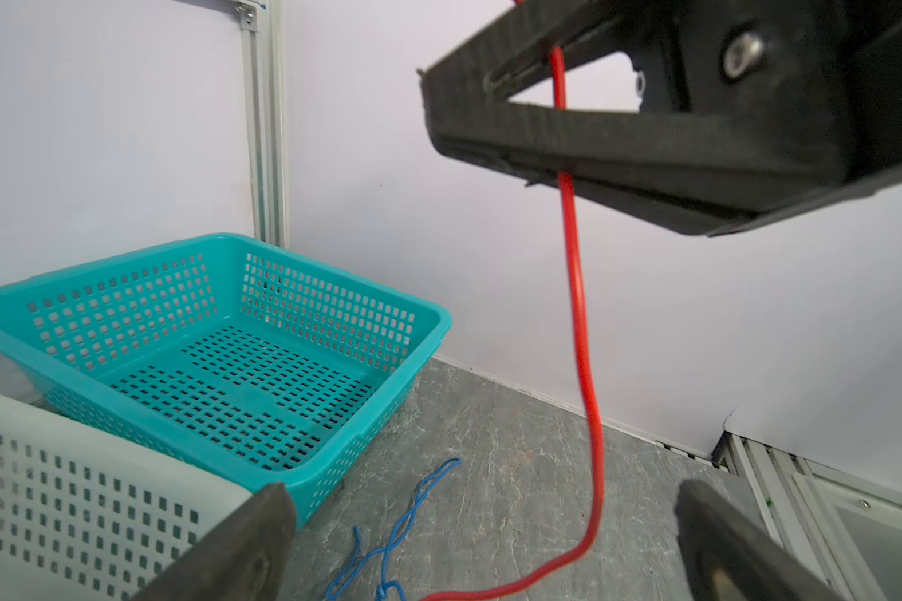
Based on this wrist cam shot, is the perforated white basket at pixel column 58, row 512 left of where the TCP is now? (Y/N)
Y

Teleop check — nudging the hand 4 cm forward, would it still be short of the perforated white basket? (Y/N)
Y

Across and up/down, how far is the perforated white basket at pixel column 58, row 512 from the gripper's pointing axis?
25.2 cm left and 13.3 cm down

